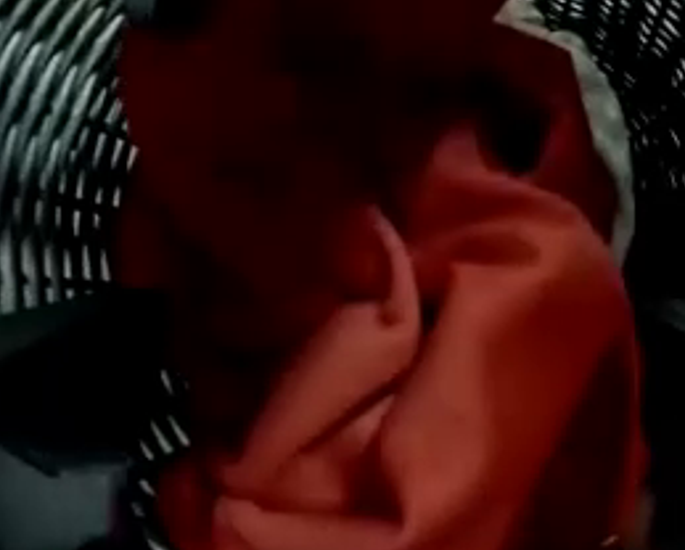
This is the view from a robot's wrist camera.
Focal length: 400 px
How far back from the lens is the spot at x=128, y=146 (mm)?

Depth: 181 mm.

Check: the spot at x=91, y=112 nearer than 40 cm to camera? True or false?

true

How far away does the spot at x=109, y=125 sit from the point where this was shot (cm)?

16.8 cm.

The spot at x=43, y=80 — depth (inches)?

5.3 in, roughly.

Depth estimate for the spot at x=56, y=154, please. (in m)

About 0.151 m from the camera.

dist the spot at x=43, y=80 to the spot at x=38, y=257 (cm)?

It comes to 7.1 cm.

